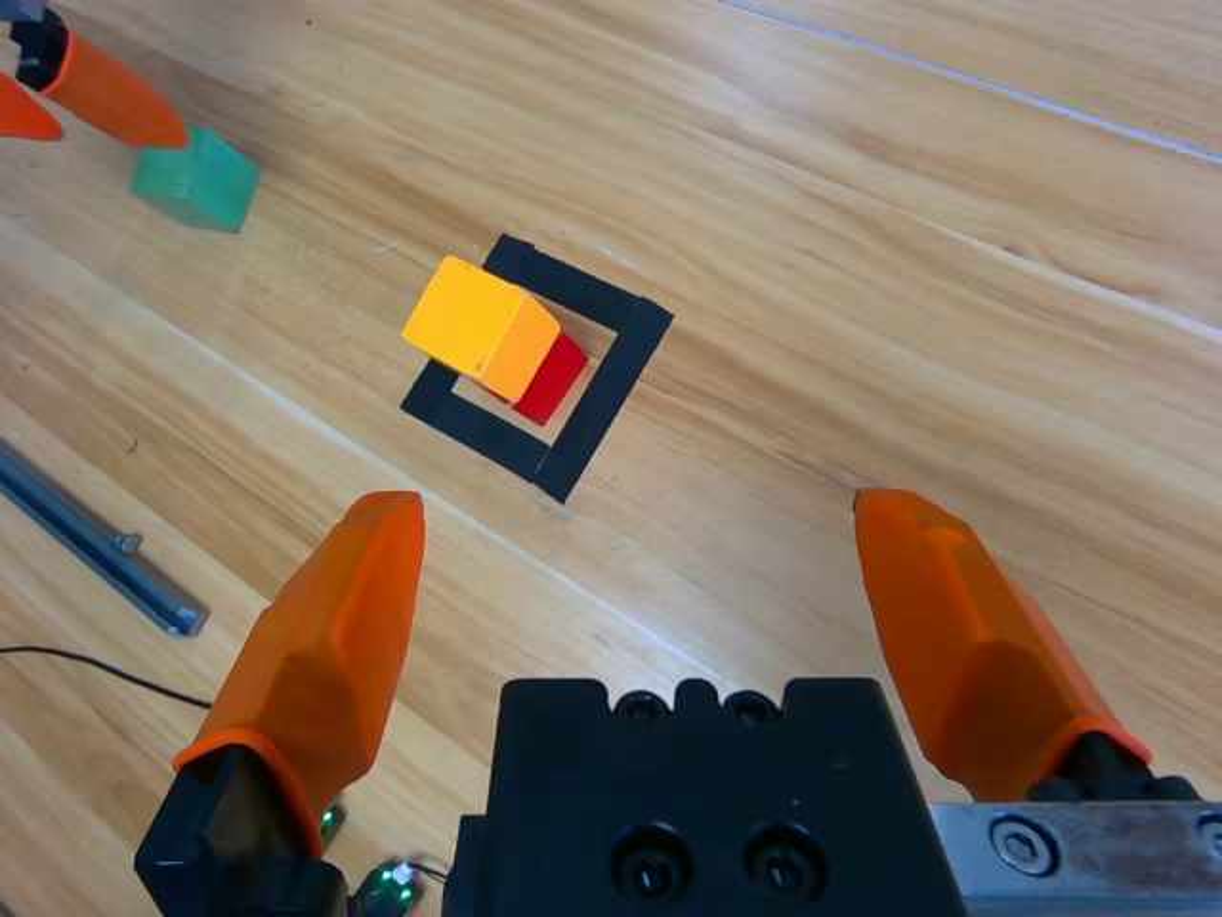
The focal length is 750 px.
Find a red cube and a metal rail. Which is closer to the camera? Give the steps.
Red cube: at (550, 375), depth ≈ 32.8 cm
Metal rail: at (96, 545), depth ≈ 39.3 cm
Compare the depths: 32.8 < 39.3
Closer: red cube
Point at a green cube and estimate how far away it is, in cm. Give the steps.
Location: (193, 176)
Endpoints: (180, 220), (212, 130)
Apparent size = sqrt((212 - 180)^2 + (220 - 130)^2) = 96 px
Real size ≈ 5.3 cm
Depth = focal length * real size / apparent size = 750 * 5.3 / 96 = 41.4 cm
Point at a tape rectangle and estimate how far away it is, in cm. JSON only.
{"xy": [631, 365], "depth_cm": 35.0}
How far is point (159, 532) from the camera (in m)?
0.402
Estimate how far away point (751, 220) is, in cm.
34.7
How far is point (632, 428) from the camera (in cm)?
34.5
